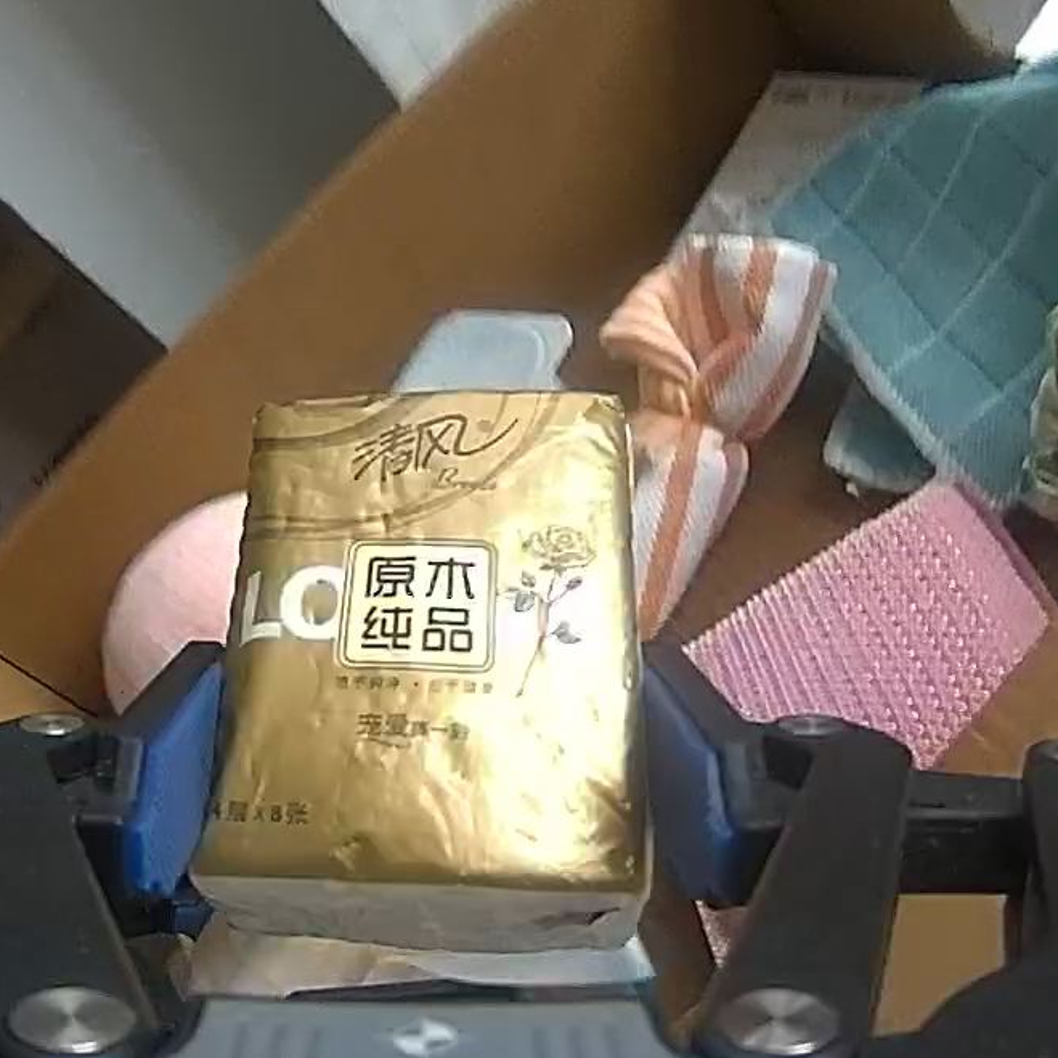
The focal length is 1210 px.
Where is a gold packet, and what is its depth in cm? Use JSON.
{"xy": [427, 768], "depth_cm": 11.7}
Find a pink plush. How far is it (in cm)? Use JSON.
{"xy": [179, 594], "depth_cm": 37.9}
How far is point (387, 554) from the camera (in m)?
0.131
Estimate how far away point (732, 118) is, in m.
0.467
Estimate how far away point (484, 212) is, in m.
0.444
